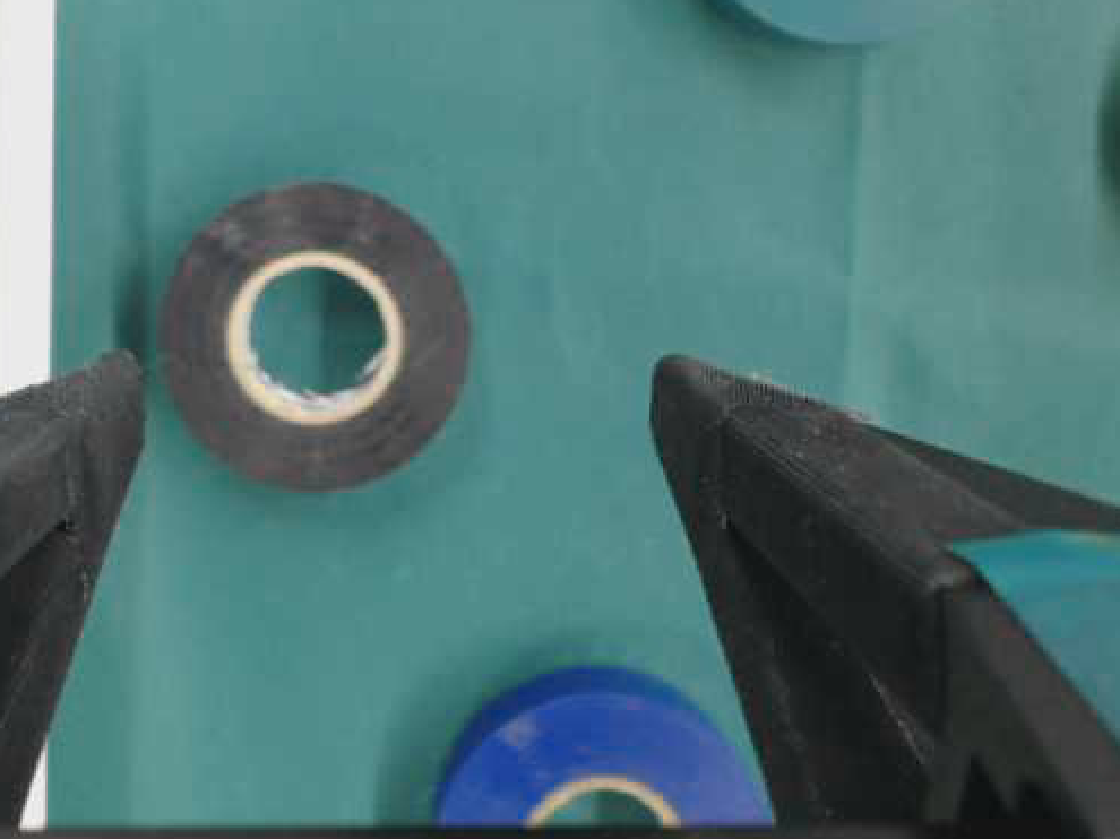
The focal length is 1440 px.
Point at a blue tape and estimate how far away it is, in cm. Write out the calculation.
Location: (573, 727)
Endpoints: (458, 747), (731, 747)
Size in pixels = 731 − 458 = 273 px
Actual size ≈ 6.1 cm
Distance from the camera = focal length × actual size / size in pixels = 1440 × 6.1 / 273 = 32.2 cm
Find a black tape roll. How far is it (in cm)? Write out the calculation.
Location: (297, 439)
Endpoints: (205, 228), (422, 446)
Size in pixels = √((422 − 205)² + (446 − 228)²) = 308 px
Actual size ≈ 6.6 cm
Distance from the camera = focal length × actual size / size in pixels = 1440 × 6.6 / 308 = 30.9 cm
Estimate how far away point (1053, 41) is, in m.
0.32
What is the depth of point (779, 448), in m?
0.13
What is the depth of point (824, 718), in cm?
12.8
